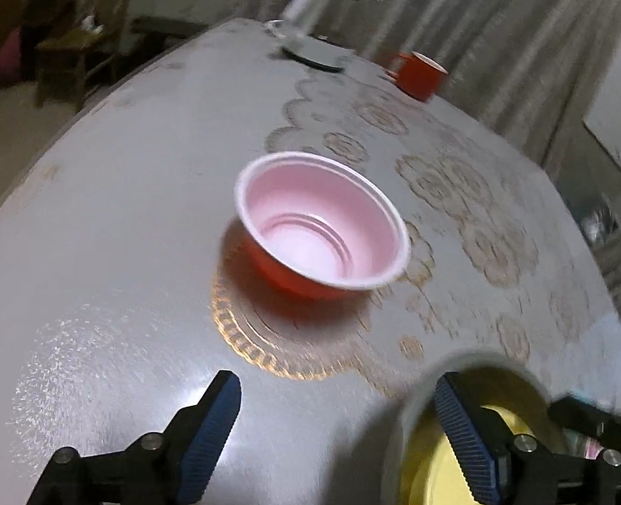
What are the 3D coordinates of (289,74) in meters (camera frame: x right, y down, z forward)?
(-0.037, -0.281, 0.464)

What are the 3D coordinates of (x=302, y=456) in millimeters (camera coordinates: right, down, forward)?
(-6, 112, 158)

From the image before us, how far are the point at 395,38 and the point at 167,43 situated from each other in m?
1.257

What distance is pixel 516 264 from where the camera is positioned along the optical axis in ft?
1.228

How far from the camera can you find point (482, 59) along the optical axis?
144.0 centimetres

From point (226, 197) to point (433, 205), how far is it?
0.792ft

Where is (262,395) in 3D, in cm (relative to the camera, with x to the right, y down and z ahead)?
(-2.9, 8.0, 17.3)

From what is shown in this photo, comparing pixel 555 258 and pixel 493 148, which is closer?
pixel 555 258

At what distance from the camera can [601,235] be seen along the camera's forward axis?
6.119ft

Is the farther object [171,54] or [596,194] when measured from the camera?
[596,194]

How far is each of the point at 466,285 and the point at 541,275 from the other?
7.87 inches

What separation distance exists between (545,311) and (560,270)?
16.2 cm

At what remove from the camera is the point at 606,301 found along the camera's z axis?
48.2cm

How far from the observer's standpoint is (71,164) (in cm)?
22.0

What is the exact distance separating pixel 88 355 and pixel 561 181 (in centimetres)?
284.2

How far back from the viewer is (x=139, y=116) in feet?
0.932

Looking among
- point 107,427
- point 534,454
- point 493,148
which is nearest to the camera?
point 534,454

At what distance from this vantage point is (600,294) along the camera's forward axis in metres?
0.481

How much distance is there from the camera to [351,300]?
23.9cm

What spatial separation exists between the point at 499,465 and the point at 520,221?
0.517 m

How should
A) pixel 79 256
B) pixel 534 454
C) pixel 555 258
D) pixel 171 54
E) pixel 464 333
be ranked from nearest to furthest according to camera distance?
1. pixel 534 454
2. pixel 79 256
3. pixel 464 333
4. pixel 171 54
5. pixel 555 258

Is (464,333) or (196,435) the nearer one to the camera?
(196,435)

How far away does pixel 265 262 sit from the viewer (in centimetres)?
18.4
